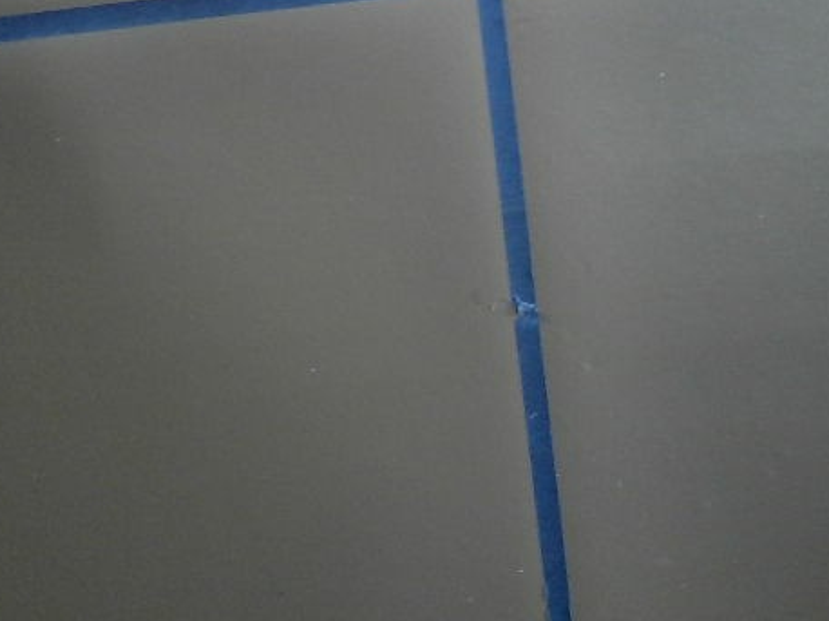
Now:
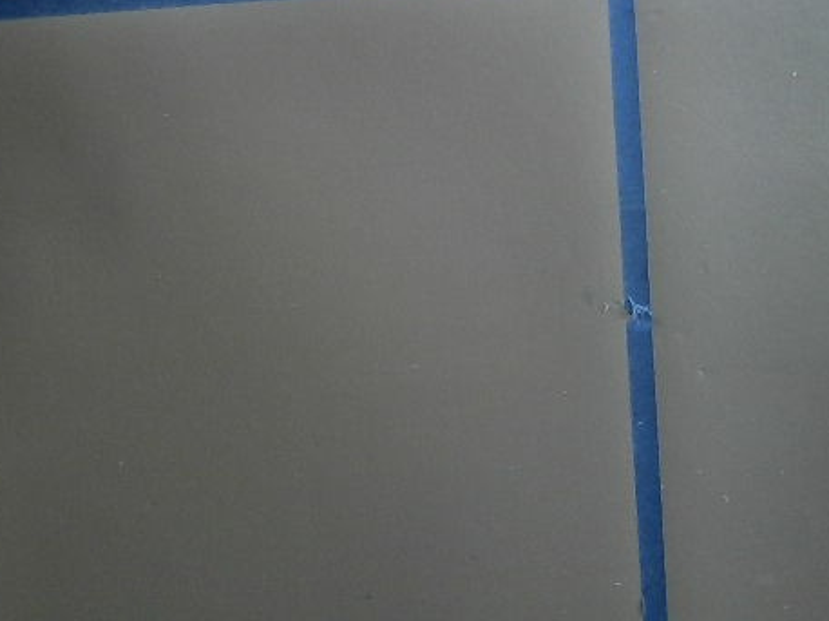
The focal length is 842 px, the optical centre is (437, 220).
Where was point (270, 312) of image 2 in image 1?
[169, 327]
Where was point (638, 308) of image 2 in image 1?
[524, 306]
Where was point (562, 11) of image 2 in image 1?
[435, 24]
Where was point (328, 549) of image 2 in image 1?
[238, 553]
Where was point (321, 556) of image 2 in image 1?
[231, 560]
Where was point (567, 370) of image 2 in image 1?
[459, 369]
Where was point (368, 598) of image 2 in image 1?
[279, 598]
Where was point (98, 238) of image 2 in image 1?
out of view
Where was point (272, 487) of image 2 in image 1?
[180, 496]
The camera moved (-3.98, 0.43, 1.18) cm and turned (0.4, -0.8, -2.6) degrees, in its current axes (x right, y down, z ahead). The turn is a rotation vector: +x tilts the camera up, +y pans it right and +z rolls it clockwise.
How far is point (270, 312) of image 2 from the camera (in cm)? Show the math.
In image 1: (169, 327)
Lens distortion: small
Without the rotation = (169, 327) rotated by (-0.4, 0.8, 2.6) degrees = (177, 321)
Shift in x = 177 − 270 = -93 px
Pixels from centre = 177 − 437 = -260 px
Depth = (focal length × move right − pixels from centre × move ahead) ÷ shift = (842 × (-3.98) − (-260) × 1.18) ÷ (-93) = (-3351.16 − (-306.8)) ÷ (-93) = -3044.36 ÷ (-93) = 32.7 cm
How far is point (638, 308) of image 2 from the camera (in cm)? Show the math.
In image 1: (524, 306)
Lens distortion: small
Without the rotation = (524, 306) rotated by (-0.4, 0.8, 2.6) degrees = (532, 316)
Shift in x = 532 − 638 = -106 px
Pixels from centre = 532 − 437 = 95 px
Depth = (focal length × move right − pixels from centre × move ahead) ÷ shift = (842 × (-3.98) − 95 × 1.18) ÷ (-106) = (-3351.16 − 112.1) ÷ (-106) = -3463.26 ÷ (-106) = 32.7 cm
